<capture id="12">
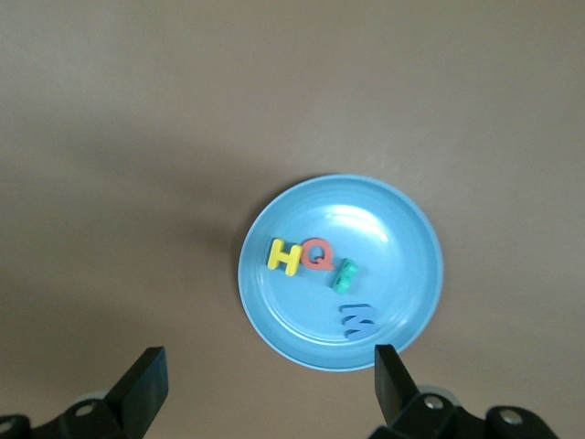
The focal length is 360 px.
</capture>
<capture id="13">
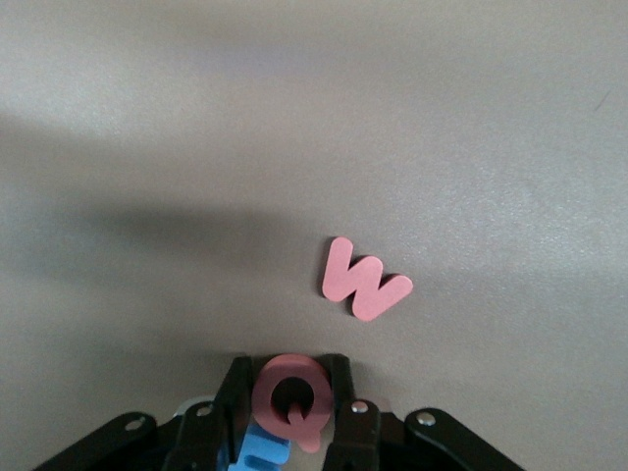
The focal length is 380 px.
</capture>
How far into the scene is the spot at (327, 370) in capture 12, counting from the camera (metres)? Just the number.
0.354
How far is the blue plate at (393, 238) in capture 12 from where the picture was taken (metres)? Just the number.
0.356
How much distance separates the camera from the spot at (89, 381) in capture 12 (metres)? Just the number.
0.382
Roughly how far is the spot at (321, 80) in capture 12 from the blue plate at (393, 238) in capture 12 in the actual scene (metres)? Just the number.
0.170
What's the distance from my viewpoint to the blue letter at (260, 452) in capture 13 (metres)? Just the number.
0.152
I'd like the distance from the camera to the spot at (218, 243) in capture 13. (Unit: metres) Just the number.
0.160
